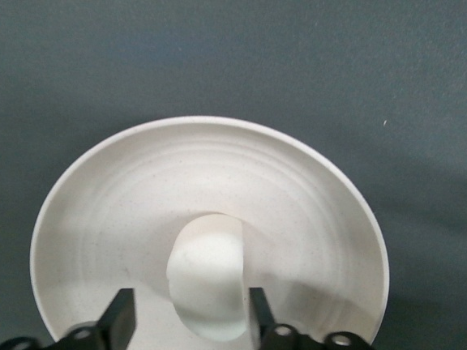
Distance the end effector must still advance to draw level with the round cream-beige plate at 96,211? Roughly is fine. Reply in plain English.
To be level with the round cream-beige plate at 96,211, the gripper must still advance 2 centimeters.
How far should you strafe to line up with the round cream-beige plate at 96,211? Roughly is fine. Reply in plain English.
Laterally, the round cream-beige plate at 96,211 lies away from the gripper tips by 6 centimeters left.
To aim straight at the round cream-beige plate at 96,211, how far up or down in the gripper's frame should the gripper travel? Roughly is fine. Reply in plain English.
According to the wrist camera, the round cream-beige plate at 96,211 sits relative to the claw's center line at 5 centimeters up.
Which direction along the image's vertical axis must the gripper shift to point at the small off-white bun at 207,276? Reply in plain English.
In the camera picture, the vertical way to aim at the small off-white bun at 207,276 is up.
